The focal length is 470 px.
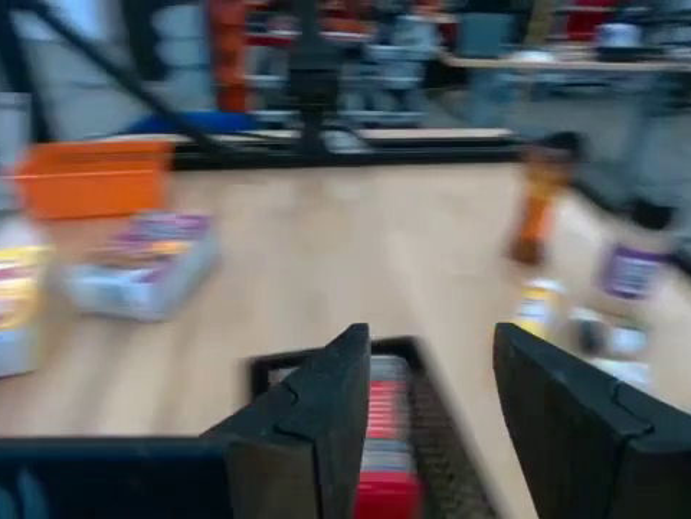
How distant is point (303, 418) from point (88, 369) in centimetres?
33.9

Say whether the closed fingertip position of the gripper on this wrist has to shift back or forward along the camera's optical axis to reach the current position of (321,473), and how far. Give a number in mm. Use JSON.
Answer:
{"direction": "back", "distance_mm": 46}

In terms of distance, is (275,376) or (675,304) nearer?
(275,376)

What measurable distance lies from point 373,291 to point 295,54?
0.375m

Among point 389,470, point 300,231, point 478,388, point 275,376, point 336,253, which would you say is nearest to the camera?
point 389,470

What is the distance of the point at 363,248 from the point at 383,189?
0.172 meters

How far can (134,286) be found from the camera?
379 millimetres

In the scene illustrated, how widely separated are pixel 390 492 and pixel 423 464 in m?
0.059

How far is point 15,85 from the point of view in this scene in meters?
0.603

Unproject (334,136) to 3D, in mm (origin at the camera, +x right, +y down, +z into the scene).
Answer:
(-16, -196, 749)

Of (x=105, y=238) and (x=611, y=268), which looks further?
(x=105, y=238)

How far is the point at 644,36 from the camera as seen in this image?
7.936 feet

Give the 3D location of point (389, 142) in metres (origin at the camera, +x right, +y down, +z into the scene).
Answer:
(0.074, -0.193, 0.764)

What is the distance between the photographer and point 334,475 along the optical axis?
0.069 m

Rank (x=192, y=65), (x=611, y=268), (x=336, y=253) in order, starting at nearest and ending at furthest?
(x=611, y=268), (x=336, y=253), (x=192, y=65)

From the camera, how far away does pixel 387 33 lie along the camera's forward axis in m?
2.141

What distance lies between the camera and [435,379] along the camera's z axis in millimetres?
265

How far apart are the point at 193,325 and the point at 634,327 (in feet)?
1.226

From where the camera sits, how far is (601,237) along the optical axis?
0.531 meters

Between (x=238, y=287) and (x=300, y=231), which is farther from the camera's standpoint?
(x=300, y=231)

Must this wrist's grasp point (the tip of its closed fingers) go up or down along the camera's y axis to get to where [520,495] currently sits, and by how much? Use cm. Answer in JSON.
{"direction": "down", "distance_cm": 11.4}

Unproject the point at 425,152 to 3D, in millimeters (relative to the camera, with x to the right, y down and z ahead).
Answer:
(127, -169, 728)

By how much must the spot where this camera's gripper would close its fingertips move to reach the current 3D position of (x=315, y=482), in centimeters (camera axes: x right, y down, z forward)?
(-2.4, 0.9, -4.8)

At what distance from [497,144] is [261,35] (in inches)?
71.49

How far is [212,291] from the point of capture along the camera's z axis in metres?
0.431

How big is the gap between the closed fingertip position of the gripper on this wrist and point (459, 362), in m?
0.257

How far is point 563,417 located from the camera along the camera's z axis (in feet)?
0.227
